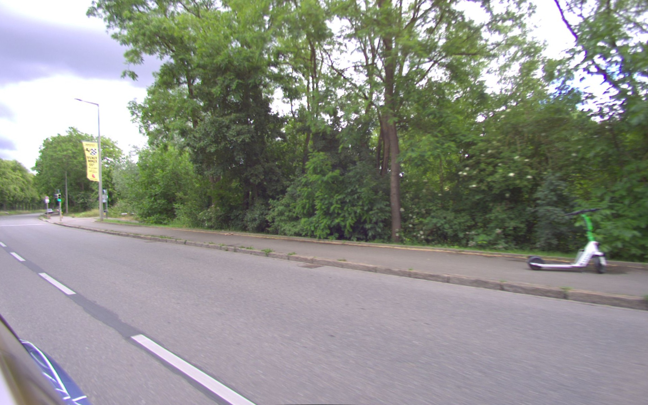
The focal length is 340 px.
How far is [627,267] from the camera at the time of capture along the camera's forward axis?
639 centimetres

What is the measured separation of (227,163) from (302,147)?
715 cm

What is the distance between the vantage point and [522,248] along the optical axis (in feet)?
29.9

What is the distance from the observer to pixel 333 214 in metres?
13.4

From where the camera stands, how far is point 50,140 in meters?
76.3

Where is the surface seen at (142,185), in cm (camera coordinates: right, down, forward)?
(-1309, -116, 2501)

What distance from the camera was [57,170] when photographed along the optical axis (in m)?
60.3

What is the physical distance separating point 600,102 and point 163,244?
15268 mm

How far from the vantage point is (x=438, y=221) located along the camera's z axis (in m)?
10.7

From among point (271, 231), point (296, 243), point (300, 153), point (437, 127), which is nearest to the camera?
point (437, 127)

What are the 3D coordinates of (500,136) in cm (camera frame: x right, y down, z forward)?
(496, -172, 920)

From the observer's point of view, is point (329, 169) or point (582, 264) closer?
point (582, 264)

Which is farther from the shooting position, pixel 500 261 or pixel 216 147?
pixel 216 147

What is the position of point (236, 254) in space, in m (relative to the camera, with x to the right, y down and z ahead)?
(-2.69, 1.67, 10.96)

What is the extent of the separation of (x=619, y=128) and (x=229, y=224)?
666 inches

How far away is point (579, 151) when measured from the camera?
8810mm

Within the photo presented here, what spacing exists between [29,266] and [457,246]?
12.2m

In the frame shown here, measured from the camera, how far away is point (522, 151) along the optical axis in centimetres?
953

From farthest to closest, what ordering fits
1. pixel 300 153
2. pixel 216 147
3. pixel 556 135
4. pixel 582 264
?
1. pixel 300 153
2. pixel 216 147
3. pixel 556 135
4. pixel 582 264

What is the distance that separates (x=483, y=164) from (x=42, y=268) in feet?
40.0

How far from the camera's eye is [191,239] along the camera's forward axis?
14898 millimetres

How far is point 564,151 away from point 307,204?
26.6 ft
